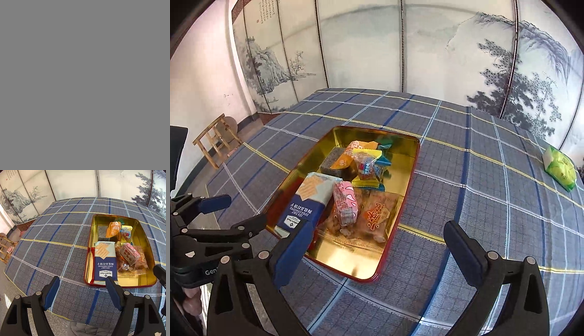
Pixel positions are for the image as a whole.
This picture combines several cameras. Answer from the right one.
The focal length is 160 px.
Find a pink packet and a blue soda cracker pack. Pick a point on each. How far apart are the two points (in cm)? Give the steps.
Pink packet: at (346, 204), depth ≈ 17.8 cm
Blue soda cracker pack: at (307, 204), depth ≈ 20.8 cm
Offset across the image ≈ 6.4 cm
Depth offset = 20.8 - 17.8 = 3.0 cm
Distance = √(offset across the image² + depth offset²) = √(6.4² + 3.0²) = 7.1 cm
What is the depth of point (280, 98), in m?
1.217
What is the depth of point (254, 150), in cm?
37.4
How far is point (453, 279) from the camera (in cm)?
15.4
